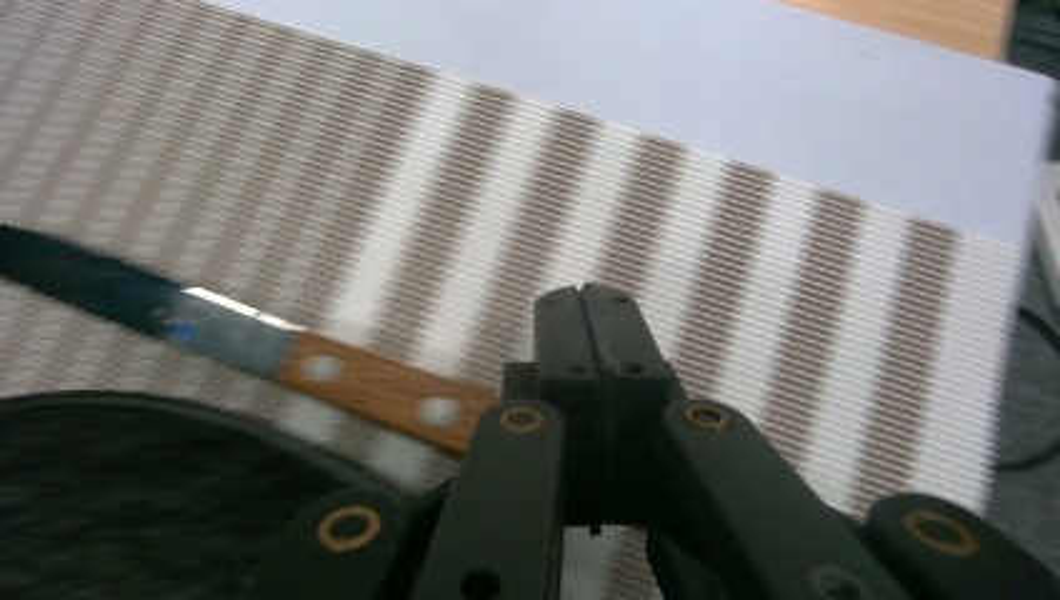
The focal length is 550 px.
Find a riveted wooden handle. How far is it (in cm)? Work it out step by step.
Location: (426, 406)
Edge pixels: (374, 418), (396, 363)
Size in the image = sqrt((396 - 374)^2 + (418 - 363)^2) = 59 px
True size: about 1.3 cm
Depth = focal length * true size / size in the image = 550 * 1.3 / 59 = 12.1 cm
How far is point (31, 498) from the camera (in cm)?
10.4
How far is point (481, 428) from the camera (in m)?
0.069
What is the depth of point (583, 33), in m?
0.145
